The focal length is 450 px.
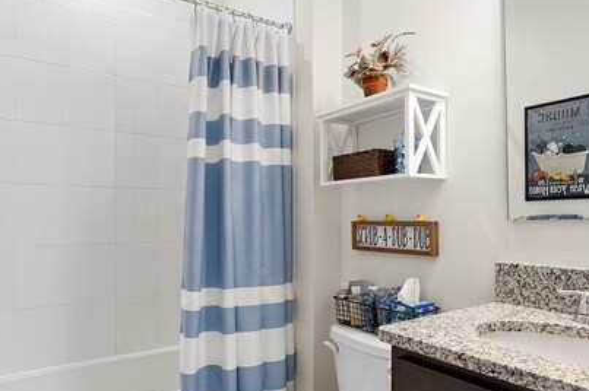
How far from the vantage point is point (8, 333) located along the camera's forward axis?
208 centimetres

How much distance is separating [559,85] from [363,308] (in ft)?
3.17

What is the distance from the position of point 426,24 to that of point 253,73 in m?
0.72

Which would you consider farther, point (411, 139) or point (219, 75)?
point (219, 75)

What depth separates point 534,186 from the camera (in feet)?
4.37

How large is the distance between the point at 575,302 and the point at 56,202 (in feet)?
7.33

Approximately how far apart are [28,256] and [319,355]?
1.47m

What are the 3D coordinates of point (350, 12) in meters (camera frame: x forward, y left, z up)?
(2.08, -0.26, 0.83)

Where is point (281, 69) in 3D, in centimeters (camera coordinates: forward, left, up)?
(204, 6, 56)

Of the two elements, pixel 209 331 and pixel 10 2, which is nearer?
pixel 209 331

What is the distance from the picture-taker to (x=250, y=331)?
1.85 m

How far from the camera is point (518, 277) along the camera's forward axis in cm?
132

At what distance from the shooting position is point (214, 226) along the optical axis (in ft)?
6.13

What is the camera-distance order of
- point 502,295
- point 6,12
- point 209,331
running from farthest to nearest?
point 6,12, point 209,331, point 502,295

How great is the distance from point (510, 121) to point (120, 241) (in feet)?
6.39

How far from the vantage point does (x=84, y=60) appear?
236 cm

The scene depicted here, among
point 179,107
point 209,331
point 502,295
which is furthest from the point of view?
point 179,107

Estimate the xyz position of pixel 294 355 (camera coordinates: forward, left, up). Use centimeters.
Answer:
(201, 0, -74)

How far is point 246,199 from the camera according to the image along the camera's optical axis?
1.89 m

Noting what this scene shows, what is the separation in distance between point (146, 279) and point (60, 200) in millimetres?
599

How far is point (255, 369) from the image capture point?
1.85 metres

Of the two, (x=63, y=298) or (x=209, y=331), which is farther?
(x=63, y=298)

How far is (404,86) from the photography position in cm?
152
